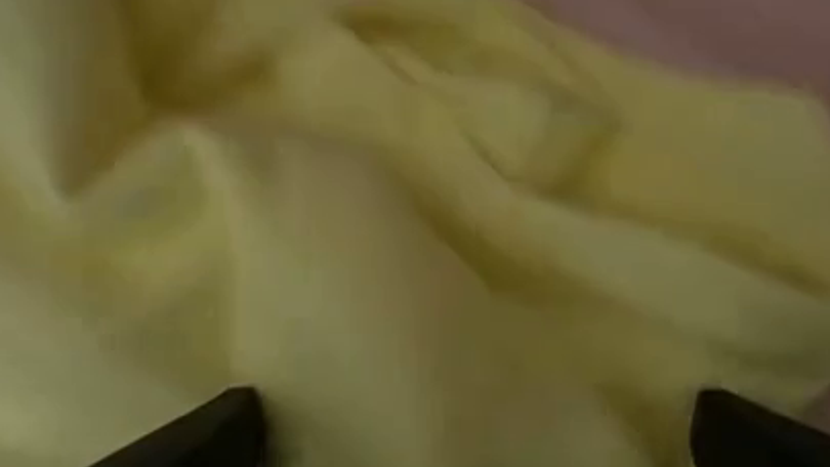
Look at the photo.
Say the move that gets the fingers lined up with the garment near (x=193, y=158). left by 5.1 centimetres / up by 3.6 centimetres
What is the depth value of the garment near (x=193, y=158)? roughly 12.2 centimetres
